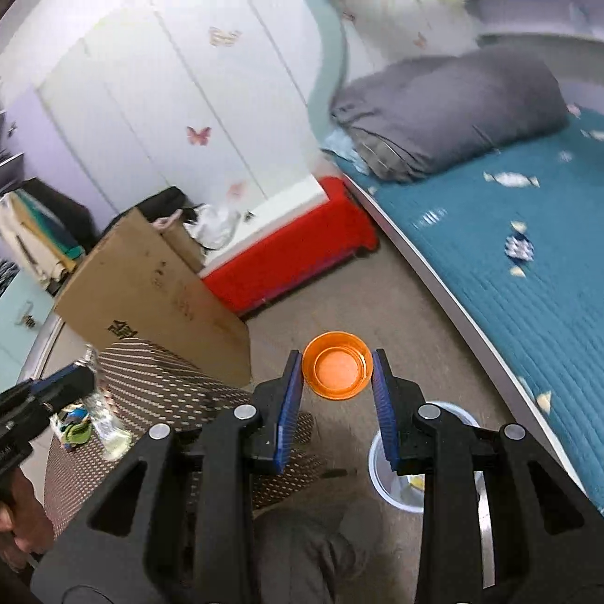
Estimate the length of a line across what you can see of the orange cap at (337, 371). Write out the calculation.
True size ≈ 3.1 cm
Opposite edges: (334, 331), (340, 401)
Size in the image = sqrt((340 - 334)^2 + (401 - 331)^2) = 70 px
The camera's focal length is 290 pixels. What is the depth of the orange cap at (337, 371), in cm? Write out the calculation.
Distance from the camera = focal length * true size / size in the image = 290 * 3.1 / 70 = 12.8 cm
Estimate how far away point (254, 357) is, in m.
1.273
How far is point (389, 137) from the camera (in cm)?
77.3
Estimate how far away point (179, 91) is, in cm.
96.0
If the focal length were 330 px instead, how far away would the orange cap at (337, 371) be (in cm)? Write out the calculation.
Distance from the camera = focal length * true size / size in the image = 330 * 3.1 / 70 = 14.6 cm
